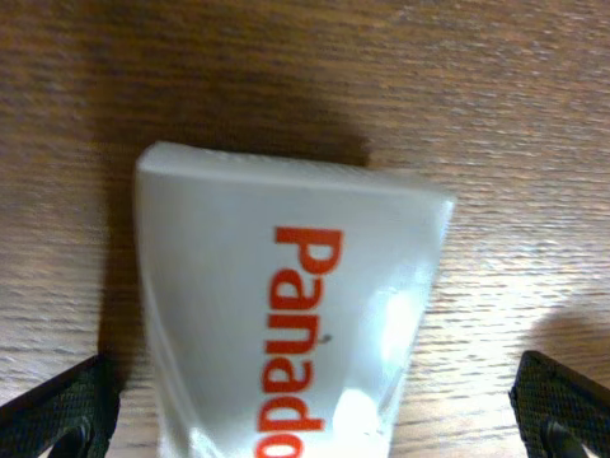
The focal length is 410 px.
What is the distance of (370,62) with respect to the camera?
8.6 cm

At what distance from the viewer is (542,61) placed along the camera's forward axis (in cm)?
9.2

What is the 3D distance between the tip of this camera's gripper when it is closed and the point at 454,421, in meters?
0.06

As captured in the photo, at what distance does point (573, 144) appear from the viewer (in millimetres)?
101

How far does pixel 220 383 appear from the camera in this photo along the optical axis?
2.91 inches

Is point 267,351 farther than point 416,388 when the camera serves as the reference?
No

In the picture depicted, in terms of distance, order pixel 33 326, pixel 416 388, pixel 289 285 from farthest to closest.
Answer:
pixel 416 388
pixel 33 326
pixel 289 285

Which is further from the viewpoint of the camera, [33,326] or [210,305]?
[33,326]

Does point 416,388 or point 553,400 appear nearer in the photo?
point 553,400

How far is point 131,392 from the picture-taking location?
0.333 feet

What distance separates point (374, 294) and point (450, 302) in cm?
4.6

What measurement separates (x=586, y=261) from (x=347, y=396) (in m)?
0.08

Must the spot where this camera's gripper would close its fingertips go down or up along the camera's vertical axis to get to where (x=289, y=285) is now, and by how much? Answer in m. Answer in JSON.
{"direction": "up", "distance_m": 0.024}

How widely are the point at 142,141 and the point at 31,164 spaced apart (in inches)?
0.85

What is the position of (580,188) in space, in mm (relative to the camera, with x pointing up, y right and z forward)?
(11, 72, 105)

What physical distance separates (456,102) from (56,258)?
0.09 m

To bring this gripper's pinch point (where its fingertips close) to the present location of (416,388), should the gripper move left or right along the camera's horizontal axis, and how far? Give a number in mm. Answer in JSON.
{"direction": "right", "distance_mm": 30}

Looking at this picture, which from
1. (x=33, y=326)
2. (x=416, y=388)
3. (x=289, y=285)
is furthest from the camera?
(x=416, y=388)

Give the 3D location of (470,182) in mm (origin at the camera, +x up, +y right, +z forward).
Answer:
(11, 40, 99)

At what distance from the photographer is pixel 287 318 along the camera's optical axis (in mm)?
71

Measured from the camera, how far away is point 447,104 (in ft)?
0.30

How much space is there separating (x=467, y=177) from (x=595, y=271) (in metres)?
0.05

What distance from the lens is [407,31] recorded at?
0.279ft

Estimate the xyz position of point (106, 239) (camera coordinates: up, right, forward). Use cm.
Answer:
(-0.2, -4.2, 8.8)

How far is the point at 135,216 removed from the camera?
87 millimetres

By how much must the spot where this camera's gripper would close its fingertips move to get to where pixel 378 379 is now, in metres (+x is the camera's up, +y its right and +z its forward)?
(0.005, 0.012, -0.015)

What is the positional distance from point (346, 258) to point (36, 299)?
0.224ft
